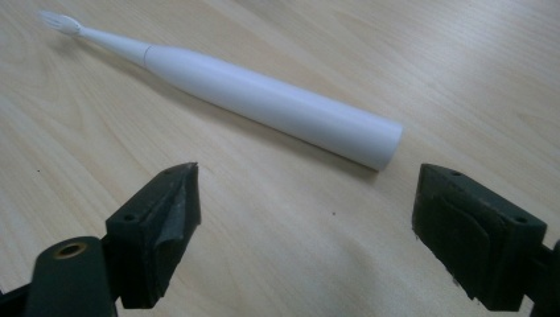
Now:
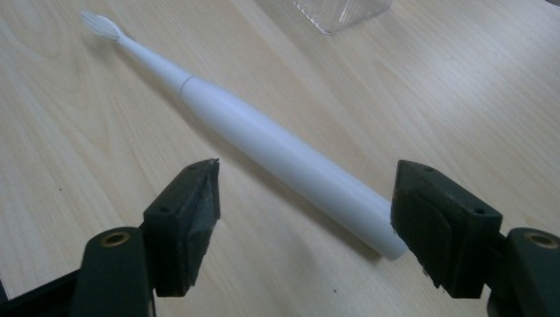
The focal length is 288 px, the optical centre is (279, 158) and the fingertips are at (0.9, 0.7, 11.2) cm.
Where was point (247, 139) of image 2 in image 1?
[215, 86]
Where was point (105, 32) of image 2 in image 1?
[64, 25]
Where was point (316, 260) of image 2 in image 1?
[309, 189]
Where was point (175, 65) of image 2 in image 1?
[134, 40]
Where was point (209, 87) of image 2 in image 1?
[170, 50]
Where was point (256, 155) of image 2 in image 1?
[228, 99]
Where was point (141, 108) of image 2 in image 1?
[111, 89]
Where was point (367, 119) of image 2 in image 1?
[337, 60]
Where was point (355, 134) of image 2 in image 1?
[328, 74]
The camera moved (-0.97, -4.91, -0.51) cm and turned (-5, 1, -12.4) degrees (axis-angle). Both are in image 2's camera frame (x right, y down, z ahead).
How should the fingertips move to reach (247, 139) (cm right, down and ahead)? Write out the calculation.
In image 1: (215, 86)
Lens distortion: small
Corrected for the turn = (215, 86) rotated by (5, -1, 12.4) degrees = (228, 45)
Disparity in y = 45 - 139 = -94 px
Pixels from centre = 45 - 158 = -113 px
Depth = (focal length * move down - pixels from centre * move ahead) / disparity = (288 * (-4.91) - (-113) * (-0.51)) / (-94) = (-1414.08 - 57.63) / (-94) = -1471.71 / (-94) = 15.7 cm
Right of the camera = (x - centre x) * depth / focal length = (247 - 279) * 15.7 / 288 = -1.7 cm
Down from the camera = (y - centre y) * depth / focal length = (139 - 158) * 15.7 / 288 = -1.0 cm
From the fingertips = (right, down, depth) - fingertips = (-1.7, -1.0, 15.7) - (0.9, 0.7, 11.2) = (-2.6, -1.7, 4.5) cm
Would closing now pinch that exact spot? no
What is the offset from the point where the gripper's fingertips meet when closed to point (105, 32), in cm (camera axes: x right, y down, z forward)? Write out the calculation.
In image 1: (64, 25)
Lens distortion: small
Corrected for the turn = (64, 25) rotated by (5, -1, 12.4) degrees = (83, -56)
Disparity in y = -56 - 32 = -88 px
Pixels from centre = -56 - 158 = -214 px
Depth = (focal length * move down - pixels from centre * move ahead) / disparity = (288 * (-4.91) - (-214) * (-0.51)) / (-88) = (-1414.08 - 109.14) / (-88) = -1523.22 / (-88) = 17.3 cm
Right of the camera ~ -10.6 cm
Down from the camera ~ -7.7 cm
From the fingertips = (right, down, depth) - fingertips = (-10.6, -7.7, 17.3) - (0.9, 0.7, 11.2) = (-11.5, -8.4, 6.1) cm
Would closing now pinch that exact spot? no
